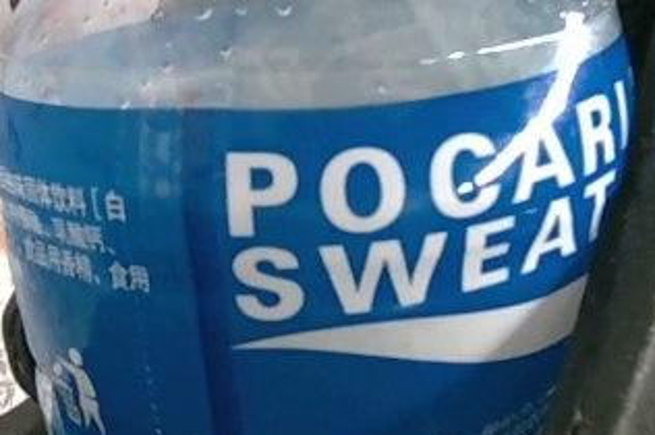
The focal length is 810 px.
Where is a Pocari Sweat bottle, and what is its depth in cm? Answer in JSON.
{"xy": [309, 110], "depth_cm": 5.9}
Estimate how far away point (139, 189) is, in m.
0.063
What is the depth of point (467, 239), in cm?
6.3
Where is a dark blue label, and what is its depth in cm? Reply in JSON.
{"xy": [301, 315], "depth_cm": 6.5}
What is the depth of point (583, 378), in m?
0.065
